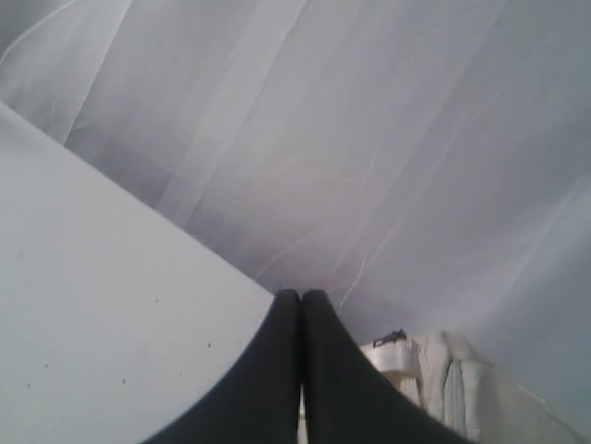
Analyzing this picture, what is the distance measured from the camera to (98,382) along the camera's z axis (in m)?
0.365

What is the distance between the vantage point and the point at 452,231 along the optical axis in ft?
2.447

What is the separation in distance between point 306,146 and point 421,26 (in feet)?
0.827

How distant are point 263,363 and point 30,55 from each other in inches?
33.91

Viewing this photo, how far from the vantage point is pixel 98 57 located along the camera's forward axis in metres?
0.760

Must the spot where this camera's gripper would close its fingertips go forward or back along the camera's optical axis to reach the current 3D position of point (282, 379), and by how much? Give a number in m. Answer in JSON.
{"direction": "back", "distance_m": 0.043}

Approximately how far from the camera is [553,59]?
685 millimetres

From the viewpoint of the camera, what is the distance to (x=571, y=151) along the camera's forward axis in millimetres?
705

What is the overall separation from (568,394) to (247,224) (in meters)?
0.607

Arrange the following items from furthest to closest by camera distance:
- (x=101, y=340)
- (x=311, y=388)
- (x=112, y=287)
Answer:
(x=112, y=287), (x=101, y=340), (x=311, y=388)

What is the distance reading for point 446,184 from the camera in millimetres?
734

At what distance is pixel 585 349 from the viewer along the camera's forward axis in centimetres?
74.9

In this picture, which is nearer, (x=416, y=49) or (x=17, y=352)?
(x=17, y=352)

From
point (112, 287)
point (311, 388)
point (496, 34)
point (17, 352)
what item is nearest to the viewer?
point (311, 388)

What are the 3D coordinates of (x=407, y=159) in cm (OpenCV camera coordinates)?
(18.3, -6.8, 73.3)

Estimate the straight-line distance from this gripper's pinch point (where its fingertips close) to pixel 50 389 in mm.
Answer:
294

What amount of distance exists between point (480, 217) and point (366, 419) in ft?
2.404

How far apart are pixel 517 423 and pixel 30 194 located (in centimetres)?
56.6

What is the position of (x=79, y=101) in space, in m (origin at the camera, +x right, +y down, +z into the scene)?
(-0.363, -0.170, 0.776)

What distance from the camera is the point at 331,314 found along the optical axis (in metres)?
0.100

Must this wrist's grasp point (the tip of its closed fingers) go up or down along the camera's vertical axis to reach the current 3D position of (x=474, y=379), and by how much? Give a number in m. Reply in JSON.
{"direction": "down", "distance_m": 0.110}

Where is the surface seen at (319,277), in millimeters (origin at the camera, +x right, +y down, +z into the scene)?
(44, 132, 784)

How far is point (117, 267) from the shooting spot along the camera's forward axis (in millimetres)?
530

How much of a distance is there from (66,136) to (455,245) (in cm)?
68.4

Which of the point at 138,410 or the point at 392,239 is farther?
the point at 392,239

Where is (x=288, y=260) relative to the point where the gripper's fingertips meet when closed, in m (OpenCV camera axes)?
(-0.011, 0.070, 0.666)
